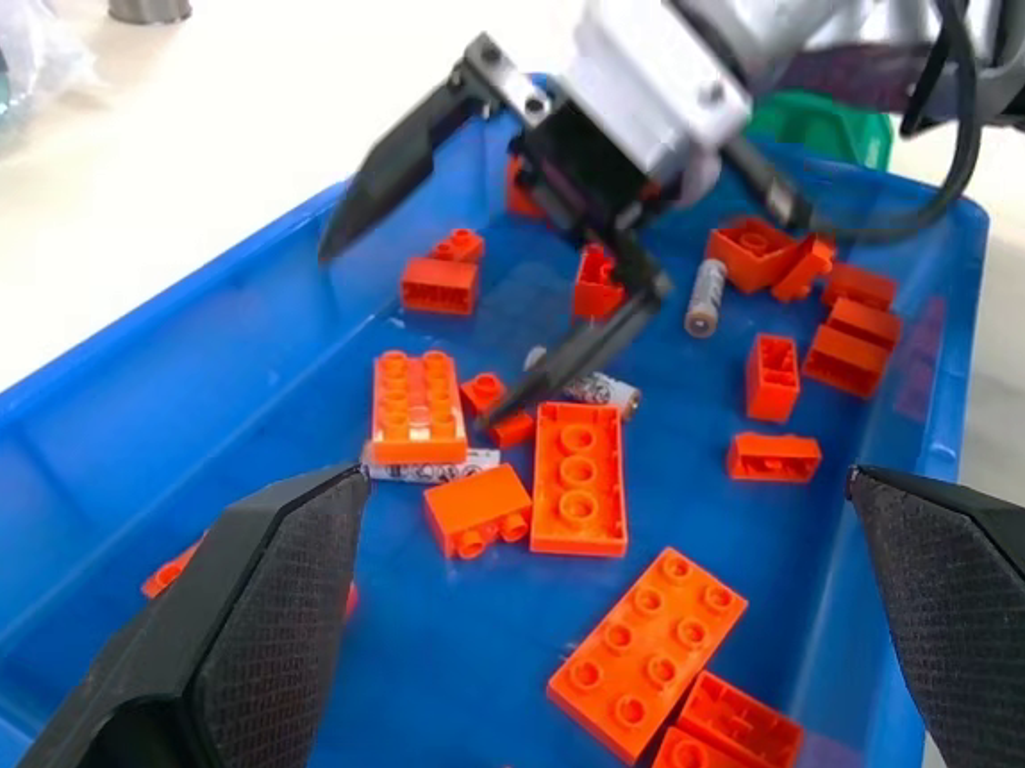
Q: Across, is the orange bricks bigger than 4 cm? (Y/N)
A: N.
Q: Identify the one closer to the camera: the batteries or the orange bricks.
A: The orange bricks.
